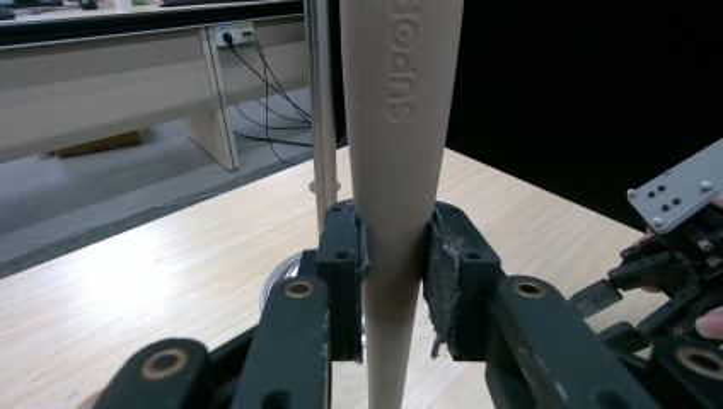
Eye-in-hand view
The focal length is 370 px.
### What's the depth to pixel x=5, y=270?
(A) 113.8 inches
(B) 52.2 inches
(C) 540.4 inches
(D) 247.9 inches
(B) 52.2 inches

### Find out if pixel x=214, y=166 is farther than 40 inches from the camera
(A) No
(B) Yes
(B) Yes

### how far away is pixel x=249, y=171 from the camera in this shot
(A) 76.6 inches
(B) 266.7 inches
(C) 175.9 inches
(D) 116.1 inches
(A) 76.6 inches

### distance camera pixel x=358, y=128
(A) 1.6 inches
(B) 3.2 inches
(C) 0.8 inches
(B) 3.2 inches

### How far does the camera sit from pixel x=217, y=302?
(A) 24.7 inches
(B) 39.4 inches
(C) 15.5 inches
(D) 62.8 inches
(C) 15.5 inches

### Camera distance of pixel x=125, y=348?
(A) 37.8 inches
(B) 19.2 inches
(C) 13.6 inches
(D) 26.9 inches
(C) 13.6 inches

### Please report the distance between the lens and pixel x=48, y=391.
(A) 22.9 inches
(B) 6.6 inches
(C) 12.3 inches
(C) 12.3 inches

